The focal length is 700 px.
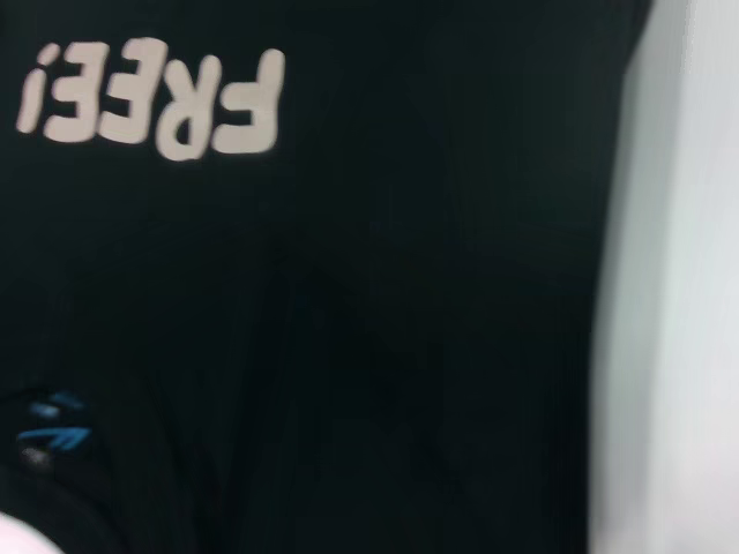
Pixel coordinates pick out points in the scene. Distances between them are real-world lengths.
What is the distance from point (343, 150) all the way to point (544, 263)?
0.331 ft

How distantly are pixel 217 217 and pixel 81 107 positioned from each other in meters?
0.121

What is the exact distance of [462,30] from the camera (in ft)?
0.929

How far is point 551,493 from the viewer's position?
0.232 m

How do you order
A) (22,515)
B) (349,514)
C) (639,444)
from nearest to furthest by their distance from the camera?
(639,444)
(349,514)
(22,515)

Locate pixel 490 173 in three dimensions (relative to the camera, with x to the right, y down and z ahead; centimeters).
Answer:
(4.3, -4.0, 26.4)

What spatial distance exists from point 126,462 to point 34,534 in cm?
5.9

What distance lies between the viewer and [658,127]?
24.1 cm

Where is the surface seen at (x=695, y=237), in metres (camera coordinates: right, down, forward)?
(0.103, -0.013, 0.229)

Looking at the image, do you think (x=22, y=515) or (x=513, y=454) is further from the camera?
(x=22, y=515)

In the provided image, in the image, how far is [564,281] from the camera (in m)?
0.244

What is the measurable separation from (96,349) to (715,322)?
0.264 metres

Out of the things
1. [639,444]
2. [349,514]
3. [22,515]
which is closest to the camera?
[639,444]

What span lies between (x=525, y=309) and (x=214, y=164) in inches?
6.49

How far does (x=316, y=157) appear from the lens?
30.2 cm

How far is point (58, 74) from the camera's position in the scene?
39.3 cm

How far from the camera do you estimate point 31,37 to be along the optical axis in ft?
1.350

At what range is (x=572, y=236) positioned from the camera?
24.6 cm

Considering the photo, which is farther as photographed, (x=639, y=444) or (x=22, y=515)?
(x=22, y=515)

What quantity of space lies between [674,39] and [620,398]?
12.5 cm

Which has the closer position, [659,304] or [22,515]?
[659,304]

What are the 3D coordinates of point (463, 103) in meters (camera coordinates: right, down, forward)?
(0.034, -0.069, 0.276)

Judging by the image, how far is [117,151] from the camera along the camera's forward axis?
14.16 inches
